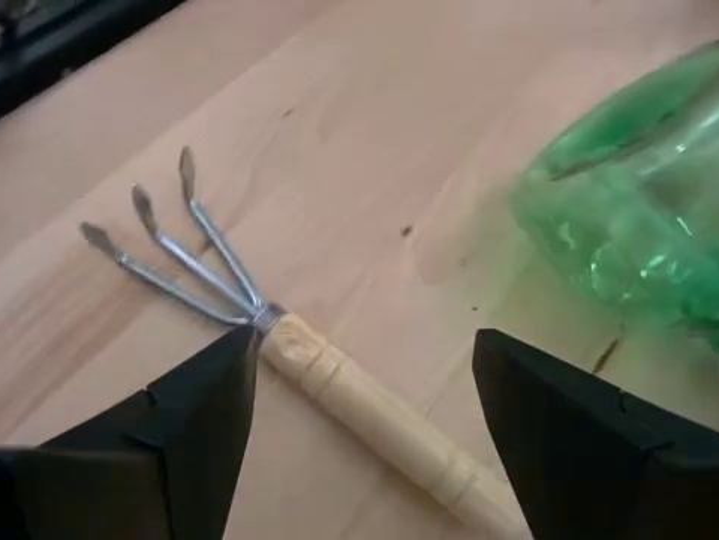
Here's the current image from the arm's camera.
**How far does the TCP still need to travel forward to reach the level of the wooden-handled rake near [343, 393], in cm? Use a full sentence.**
The approach-axis offset between the TCP and the wooden-handled rake near [343, 393] is 3.0 cm.

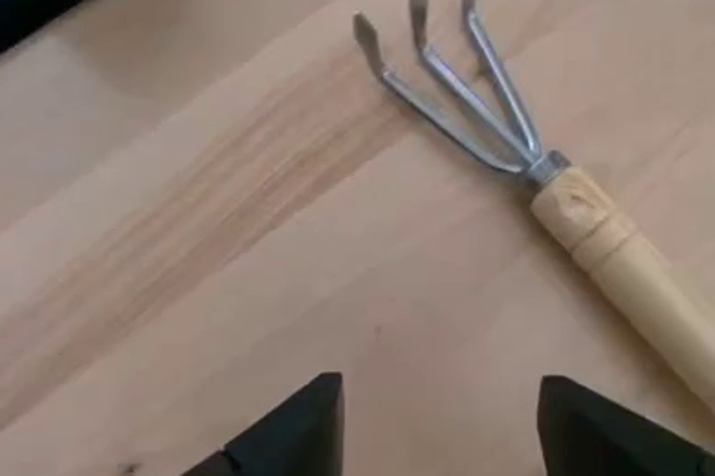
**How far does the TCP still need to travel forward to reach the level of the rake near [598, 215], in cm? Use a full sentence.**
The approach-axis offset between the TCP and the rake near [598, 215] is 5.2 cm.

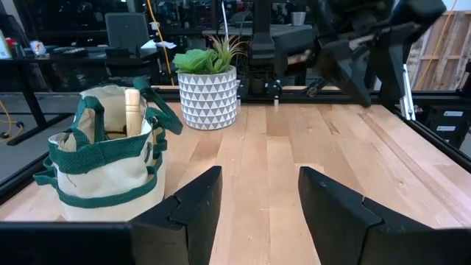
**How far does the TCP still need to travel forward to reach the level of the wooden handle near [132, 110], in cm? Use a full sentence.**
The approach-axis offset between the TCP and the wooden handle near [132, 110] is 17.6 cm.

